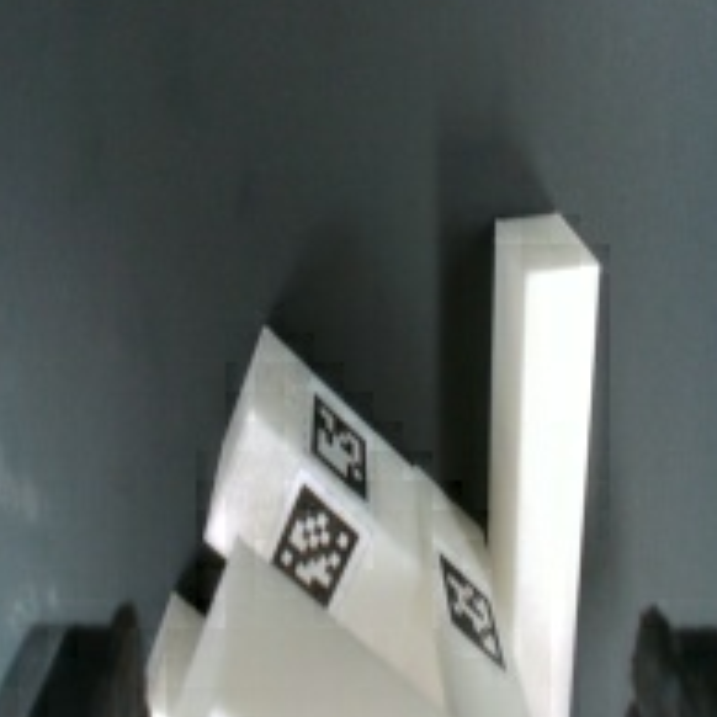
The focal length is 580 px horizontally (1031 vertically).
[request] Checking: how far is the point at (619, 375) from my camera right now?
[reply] I'd say 20.5 centimetres.
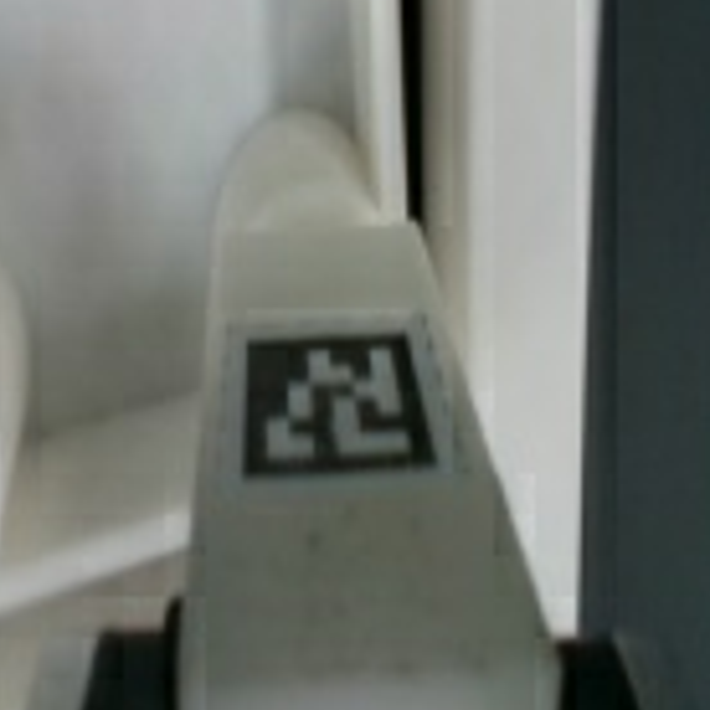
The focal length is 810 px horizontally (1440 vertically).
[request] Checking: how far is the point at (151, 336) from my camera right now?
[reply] I'd say 15.8 centimetres.
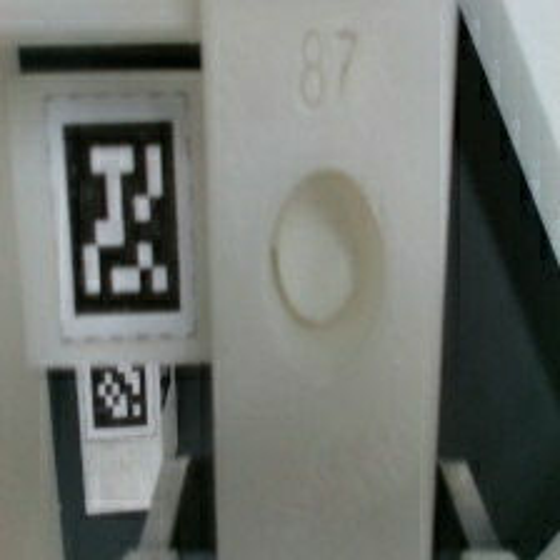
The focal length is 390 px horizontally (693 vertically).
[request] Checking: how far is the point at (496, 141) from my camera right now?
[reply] I'd say 17.4 centimetres.
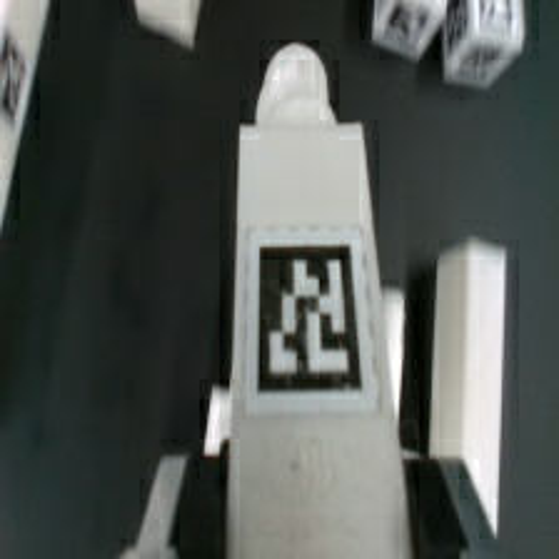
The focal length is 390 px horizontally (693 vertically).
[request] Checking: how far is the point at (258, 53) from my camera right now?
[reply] I'd say 22.6 centimetres.
